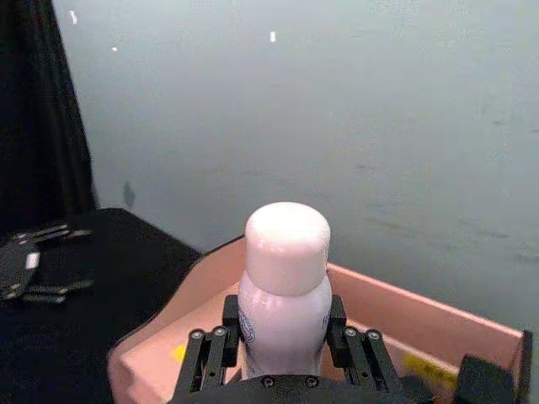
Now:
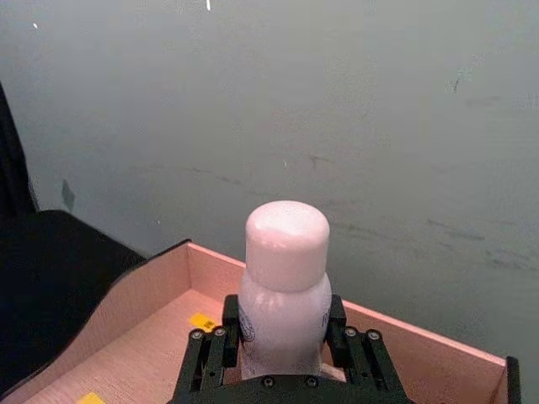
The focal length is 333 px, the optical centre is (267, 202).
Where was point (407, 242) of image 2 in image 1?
[441, 239]
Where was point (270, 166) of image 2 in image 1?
[321, 172]
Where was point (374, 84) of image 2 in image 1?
[416, 106]
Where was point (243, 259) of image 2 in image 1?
hidden
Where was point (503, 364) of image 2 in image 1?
[518, 335]
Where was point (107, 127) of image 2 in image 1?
[172, 135]
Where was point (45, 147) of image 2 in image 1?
[112, 152]
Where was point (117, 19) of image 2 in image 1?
[190, 45]
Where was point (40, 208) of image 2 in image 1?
[101, 206]
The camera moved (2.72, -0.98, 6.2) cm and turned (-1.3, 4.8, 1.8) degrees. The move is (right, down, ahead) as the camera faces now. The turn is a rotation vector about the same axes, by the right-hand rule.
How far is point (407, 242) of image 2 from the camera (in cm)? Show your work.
Match in image 1: (441, 239)
Lens distortion: small
Corrected for the turn = (441, 239) rotated by (1.3, -4.8, -1.8) degrees = (407, 225)
Disparity in y = 225 - 242 = -17 px
Pixels from centre = 225 - 202 = 23 px
Depth = (focal length · move down - pixels from centre · move ahead) / disparity = (333 · (-0.98) - 23 · 6.2) / (-17) = (-326.34 - 142.6) / (-17) = -468.94 / (-17) = 27.6 cm
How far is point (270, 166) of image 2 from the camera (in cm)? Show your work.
Match in image 1: (321, 172)
Lens distortion: small
Corrected for the turn = (321, 172) rotated by (1.3, -4.8, -1.8) degrees = (292, 163)
Disparity in x = 292 - 270 = 22 px
Pixels from centre = 292 - 267 = 25 px
Depth = (focal length · move right - pixels from centre · move ahead) / disparity = (333 · 2.72 - 25 · 6.2) / 22 = (905.76 - 155) / 22 = 750.76 / 22 = 34.1 cm
